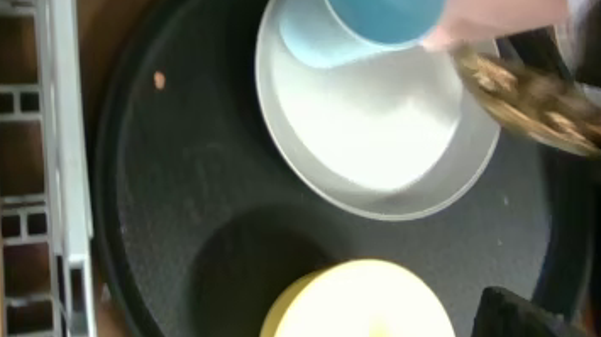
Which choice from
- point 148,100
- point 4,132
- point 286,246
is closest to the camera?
point 4,132

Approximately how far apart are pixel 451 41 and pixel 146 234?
0.22 meters

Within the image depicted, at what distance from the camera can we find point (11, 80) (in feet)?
0.94

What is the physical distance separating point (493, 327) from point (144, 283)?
25.1cm

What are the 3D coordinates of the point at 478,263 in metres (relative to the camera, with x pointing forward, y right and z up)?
(0.416, 0.122, -0.065)

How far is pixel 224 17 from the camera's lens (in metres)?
0.34

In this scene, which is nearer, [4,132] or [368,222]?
[4,132]

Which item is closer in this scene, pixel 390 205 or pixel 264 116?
pixel 264 116

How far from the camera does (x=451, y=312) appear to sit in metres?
0.40

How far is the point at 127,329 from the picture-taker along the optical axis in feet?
0.98

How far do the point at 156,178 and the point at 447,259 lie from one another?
0.691 ft

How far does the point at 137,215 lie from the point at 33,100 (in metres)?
0.09

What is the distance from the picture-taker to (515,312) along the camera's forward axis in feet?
0.30

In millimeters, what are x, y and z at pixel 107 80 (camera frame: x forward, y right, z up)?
(304, -112, 51)

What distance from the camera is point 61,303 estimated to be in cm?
23.4

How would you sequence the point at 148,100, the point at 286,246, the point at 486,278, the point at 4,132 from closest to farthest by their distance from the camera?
1. the point at 4,132
2. the point at 148,100
3. the point at 286,246
4. the point at 486,278

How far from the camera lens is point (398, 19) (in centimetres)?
31.1

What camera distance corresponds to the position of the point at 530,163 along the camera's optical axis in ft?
1.45

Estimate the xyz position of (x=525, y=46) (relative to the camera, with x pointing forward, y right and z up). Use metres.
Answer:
(0.439, 0.166, 0.092)

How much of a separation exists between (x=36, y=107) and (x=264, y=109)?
0.14 metres

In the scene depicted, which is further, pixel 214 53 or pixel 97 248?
pixel 214 53

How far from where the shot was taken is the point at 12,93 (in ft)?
0.90

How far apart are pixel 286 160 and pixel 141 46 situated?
0.368 feet
